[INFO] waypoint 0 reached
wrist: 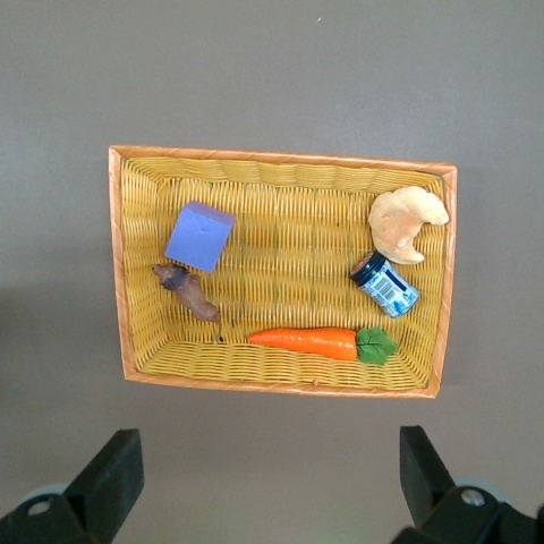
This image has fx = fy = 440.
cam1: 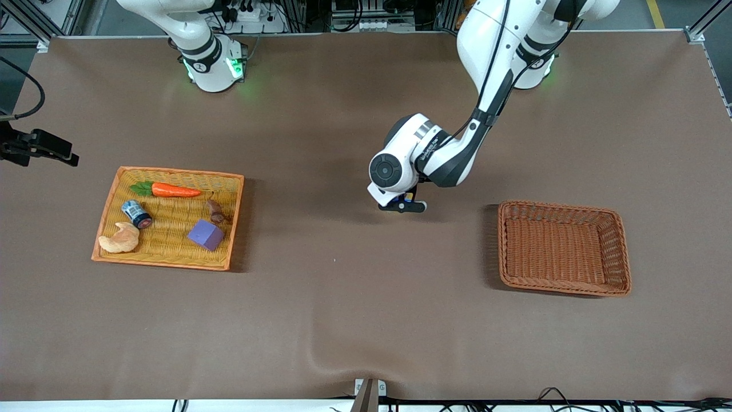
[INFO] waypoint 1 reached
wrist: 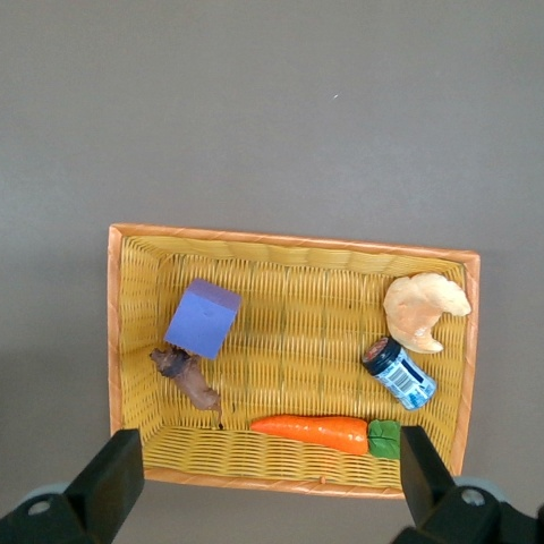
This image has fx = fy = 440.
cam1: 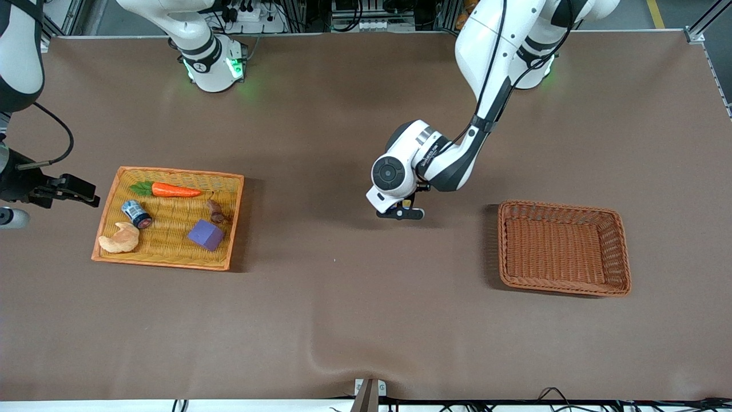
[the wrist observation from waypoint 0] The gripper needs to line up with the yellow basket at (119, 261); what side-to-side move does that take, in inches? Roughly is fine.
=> 8 inches left
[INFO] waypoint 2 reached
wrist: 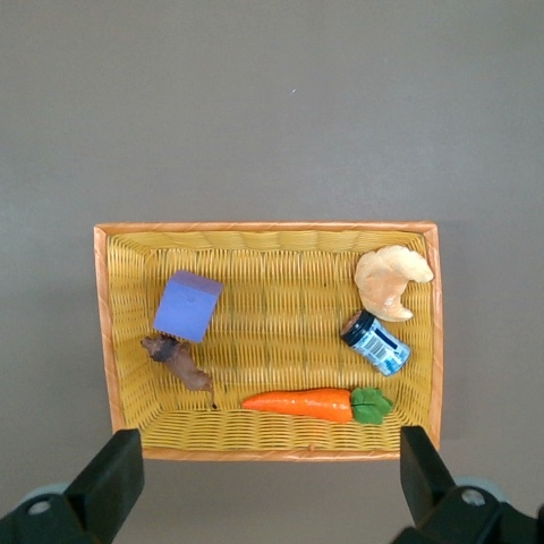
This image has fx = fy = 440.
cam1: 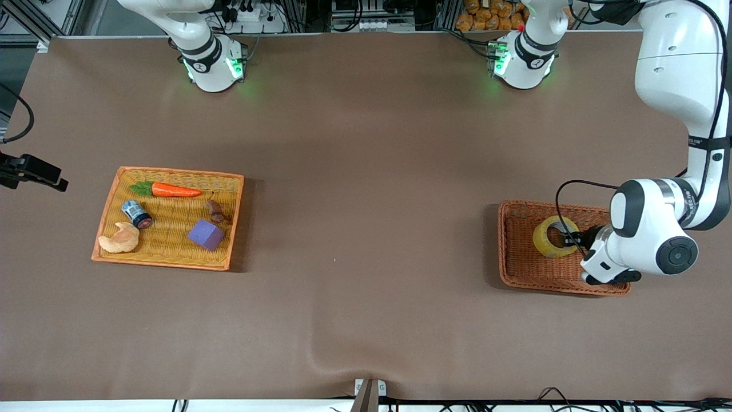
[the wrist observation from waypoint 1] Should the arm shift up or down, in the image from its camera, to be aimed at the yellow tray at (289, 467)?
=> Down
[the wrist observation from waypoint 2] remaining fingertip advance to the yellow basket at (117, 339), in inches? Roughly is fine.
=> 14 inches
